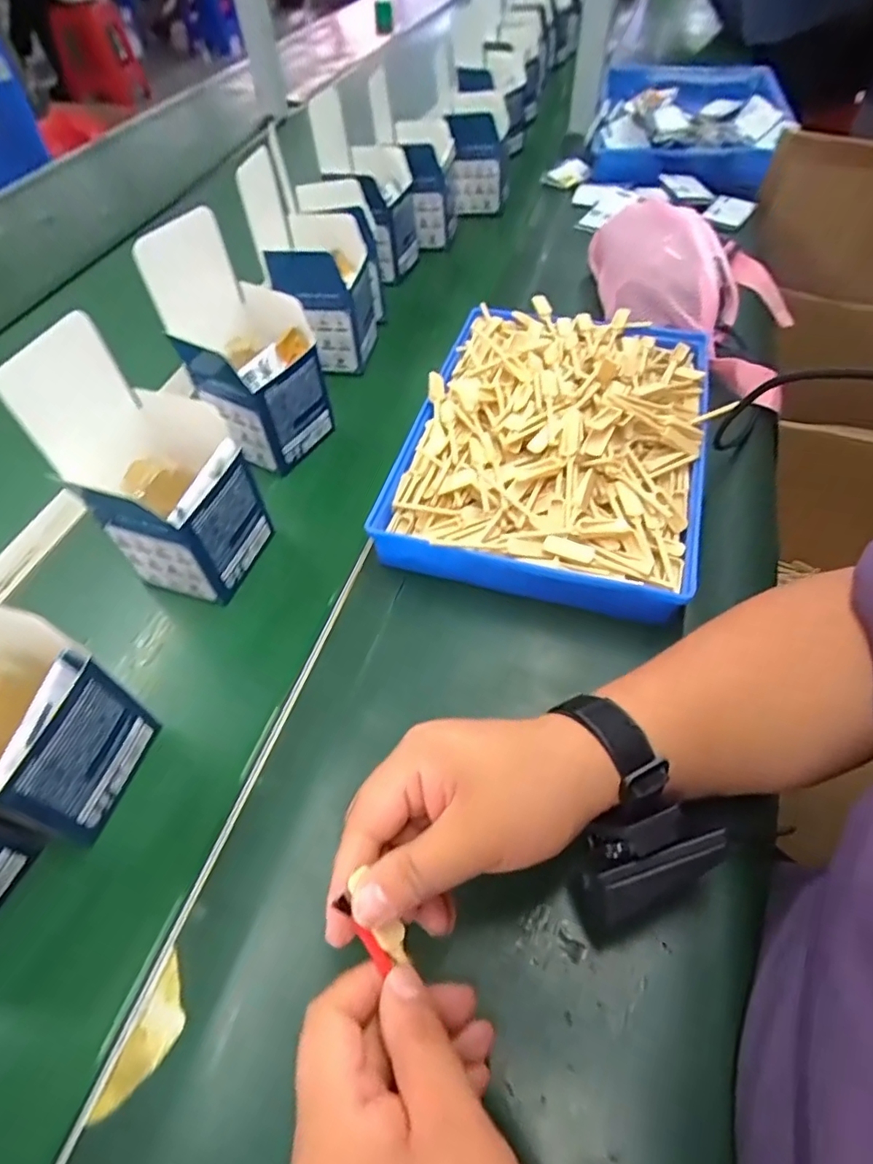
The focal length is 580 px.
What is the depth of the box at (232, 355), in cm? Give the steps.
Edges: (178, 216), (305, 456)
True span ≈ 22.8 cm
Apparent span = sqrt((305 - 178)^2 + (456 - 216)^2) = 272 px
Depth = focal length * true span / apparent span = 580 * 22.8 / 272 = 48.6 cm
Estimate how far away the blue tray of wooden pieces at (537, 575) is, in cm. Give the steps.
Edges: (365, 520), (703, 520)
True span ≈ 28.2 cm
Apparent span = 703 - 365 = 338 px
Depth = focal length * true span / apparent span = 580 * 28.2 / 338 = 48.4 cm
